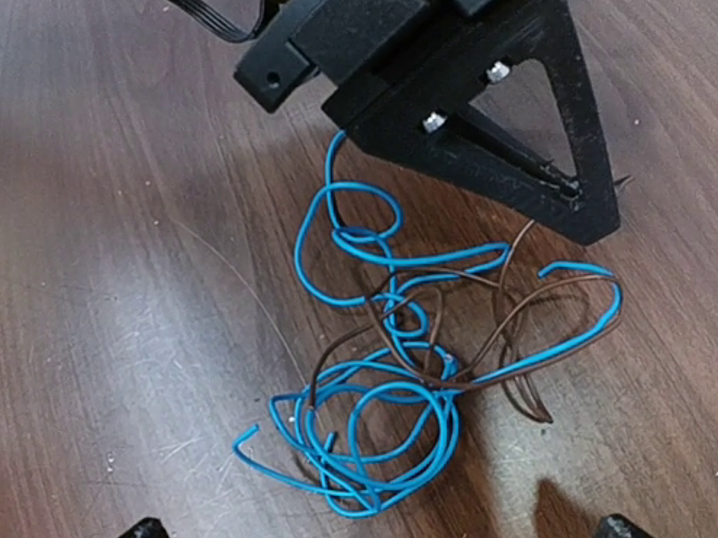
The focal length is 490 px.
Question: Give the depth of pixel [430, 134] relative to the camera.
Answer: 122 mm

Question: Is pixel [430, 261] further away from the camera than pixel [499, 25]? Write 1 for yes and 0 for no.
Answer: 1

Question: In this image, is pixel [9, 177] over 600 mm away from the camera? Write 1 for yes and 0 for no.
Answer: 0

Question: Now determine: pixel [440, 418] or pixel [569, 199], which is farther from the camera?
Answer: pixel [440, 418]

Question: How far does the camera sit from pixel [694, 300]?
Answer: 157 mm

